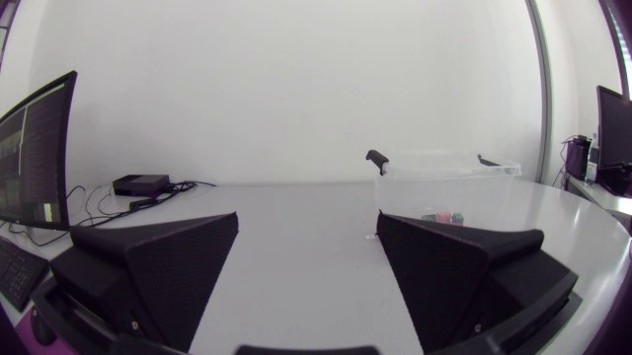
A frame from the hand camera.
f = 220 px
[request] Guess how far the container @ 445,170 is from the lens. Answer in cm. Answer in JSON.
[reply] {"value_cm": 27.4}
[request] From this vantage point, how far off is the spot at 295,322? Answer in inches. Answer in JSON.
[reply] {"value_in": 9.1}
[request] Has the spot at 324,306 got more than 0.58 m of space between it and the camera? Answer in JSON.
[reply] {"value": false}
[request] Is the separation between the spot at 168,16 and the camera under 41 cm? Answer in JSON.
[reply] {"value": false}
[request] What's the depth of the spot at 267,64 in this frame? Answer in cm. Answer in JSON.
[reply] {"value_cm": 72.1}
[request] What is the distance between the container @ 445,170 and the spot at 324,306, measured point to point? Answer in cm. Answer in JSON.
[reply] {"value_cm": 25.6}
